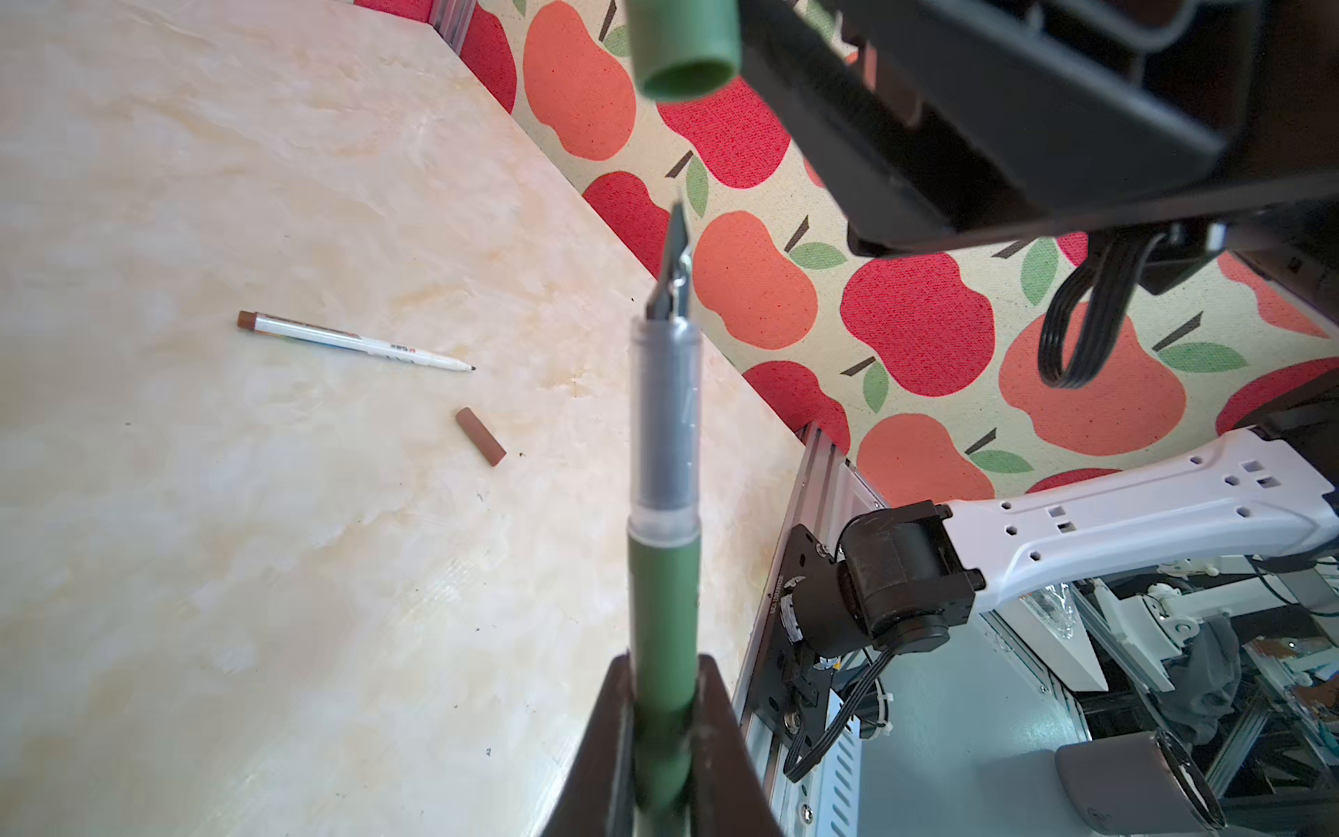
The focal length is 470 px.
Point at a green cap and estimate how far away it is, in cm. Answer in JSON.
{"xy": [681, 33], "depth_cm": 5.2}
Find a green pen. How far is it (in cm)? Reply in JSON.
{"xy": [667, 338], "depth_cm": 6.3}
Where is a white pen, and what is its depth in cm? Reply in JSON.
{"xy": [253, 321], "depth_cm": 26.6}
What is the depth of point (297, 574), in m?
0.224
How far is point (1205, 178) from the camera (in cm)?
6.2
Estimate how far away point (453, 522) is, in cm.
28.2
